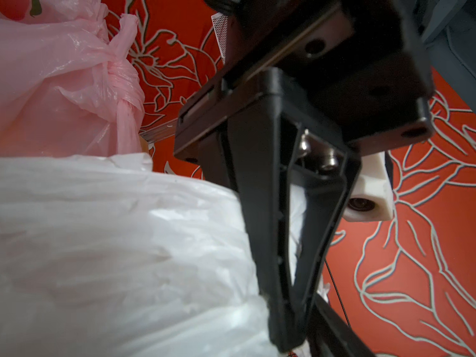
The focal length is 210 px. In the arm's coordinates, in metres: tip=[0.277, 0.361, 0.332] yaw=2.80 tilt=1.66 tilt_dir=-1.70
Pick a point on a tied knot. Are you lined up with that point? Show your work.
Tied knot: at (120, 82)
Going straight down, the gripper lands at: (232, 305)
Offset right in the image ≈ -0.166 m
Offset up in the image ≈ 0.199 m
Image right, in the arm's axes = (cos(yaw), sin(yaw)) = (cos(2.80), sin(2.80)) = (-0.942, 0.335)
Image up, in the arm's axes = (-sin(yaw), cos(yaw)) = (-0.335, -0.942)
Move = offset right × image right + offset up × image up = -0.166 × (-0.942, 0.335) + 0.199 × (-0.335, -0.942) = (0.090, -0.243) m
New position = tip + move = (0.277, 0.361) + (0.090, -0.243) = (0.367, 0.118) m
Distance to move = √(0.090² + (-0.243)²) = 0.259 m
Lined up (within 0.02 m)? 0.259 ≥ 0.02, so no
